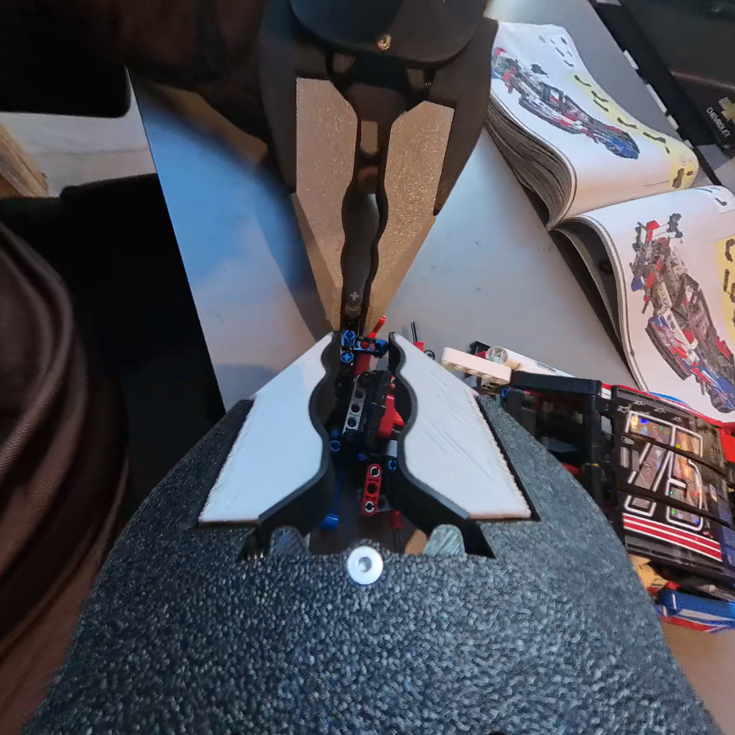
* **the open instruction book at 596,131 distance from viewpoint:** 29 centimetres.
* **nearest to cam (pixel 41,711|pixel 478,153):** Pixel 41,711.
* **pixel 478,153 ↔ the open instruction book at 596,131 distance:** 12 centimetres.
* **distance pixel 2,617 to pixel 680,59:** 85 centimetres.
* **straight-line distance pixel 508,336 to pixel 41,711:** 25 centimetres.
* **estimated depth of pixel 2,617:** 16 centimetres.
* **farther target (pixel 680,59, pixel 214,317):** Pixel 680,59.
